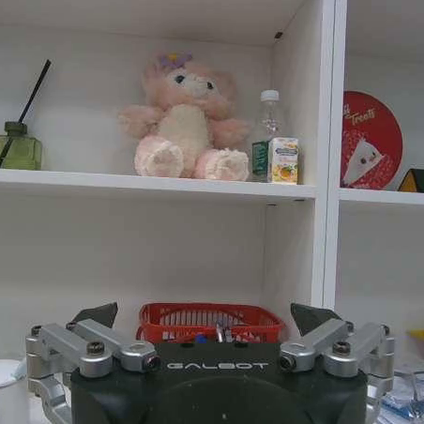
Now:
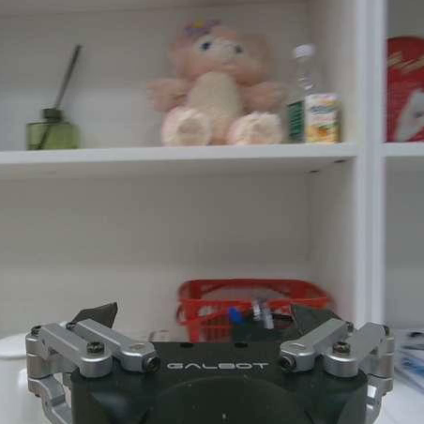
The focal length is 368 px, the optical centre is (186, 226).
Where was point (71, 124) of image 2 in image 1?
[35, 139]
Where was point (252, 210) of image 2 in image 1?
[212, 237]
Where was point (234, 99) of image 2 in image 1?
[203, 133]
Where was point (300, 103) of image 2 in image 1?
[265, 143]
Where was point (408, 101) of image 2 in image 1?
[354, 150]
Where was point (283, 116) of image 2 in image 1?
[250, 154]
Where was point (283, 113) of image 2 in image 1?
[249, 151]
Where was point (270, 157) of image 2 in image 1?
[240, 193]
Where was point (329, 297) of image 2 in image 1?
[283, 324]
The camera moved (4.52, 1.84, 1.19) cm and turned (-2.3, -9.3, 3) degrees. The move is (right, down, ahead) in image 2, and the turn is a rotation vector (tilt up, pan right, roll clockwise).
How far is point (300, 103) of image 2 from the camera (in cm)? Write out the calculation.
Same point in image 1: (265, 143)
Lens distortion: small
Corrected for the turn = (265, 143) rotated by (2.3, 9.3, -3) degrees = (326, 117)
Parallax in x = 326 - 300 = 26 px
Pixels from centre = 326 - 186 = 140 px
Depth = (focal length × move right - pixels from centre × move ahead) / parallax = (368 × 4.52 - 140 × 1.19) / 26 = (1663.36 - 166.6) / 26 = 1496.76 / 26 = 57.6 cm
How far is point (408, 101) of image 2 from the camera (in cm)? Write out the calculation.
Same point in image 1: (354, 150)
Lens distortion: small
Corrected for the turn = (354, 150) rotated by (2.3, 9.3, -3) degrees = (430, 115)
Parallax in x = 430 - 408 = 22 px
Pixels from centre = 430 - 186 = 244 px
Depth = (focal length × move right - pixels from centre × move ahead) / parallax = (368 × 4.52 - 244 × 1.19) / 22 = (1663.36 - 290.36) / 22 = 1373 / 22 = 62.4 cm
